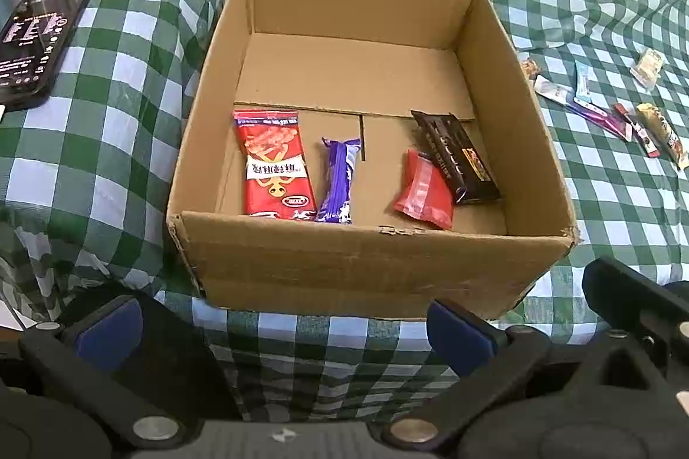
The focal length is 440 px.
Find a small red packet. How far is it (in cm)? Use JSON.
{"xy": [425, 191], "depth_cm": 37.7}
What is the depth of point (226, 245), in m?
0.282
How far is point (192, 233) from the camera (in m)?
0.277
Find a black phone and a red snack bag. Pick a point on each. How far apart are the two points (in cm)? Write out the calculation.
Black phone: pixel (29, 48), depth: about 30.0 cm
Red snack bag: pixel (274, 163), depth: about 40.2 cm
Offset across the image: about 21.8 cm
Depth offset = 40.2 - 30.0 = 10.2 cm
Total distance = sqrt(offset across the image^2 + depth offset^2) = sqrt(21.8^2 + 10.2^2) = 24.1 cm
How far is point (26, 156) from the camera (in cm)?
26.0
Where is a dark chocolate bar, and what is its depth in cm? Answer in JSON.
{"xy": [456, 157], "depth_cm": 39.2}
